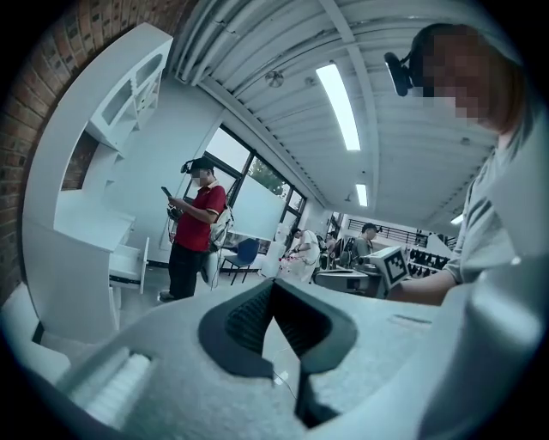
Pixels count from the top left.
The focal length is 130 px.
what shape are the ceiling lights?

Long, thin rectangles

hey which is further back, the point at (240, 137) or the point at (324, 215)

The point at (324, 215) sits farther back.

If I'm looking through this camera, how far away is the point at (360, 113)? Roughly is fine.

Maybe 1.3 m.

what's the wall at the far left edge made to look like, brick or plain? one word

Brick

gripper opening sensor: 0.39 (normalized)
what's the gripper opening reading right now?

The gripper opening reads 0.39 (normalized).

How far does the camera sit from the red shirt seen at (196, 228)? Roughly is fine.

Approximately 1.0 m.

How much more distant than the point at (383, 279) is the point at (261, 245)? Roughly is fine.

The gap is 3.2 m.

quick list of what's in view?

There are several people, a white desk with shelves, a blue chair, windows, ceiling lights and dark gripper fingers up front.

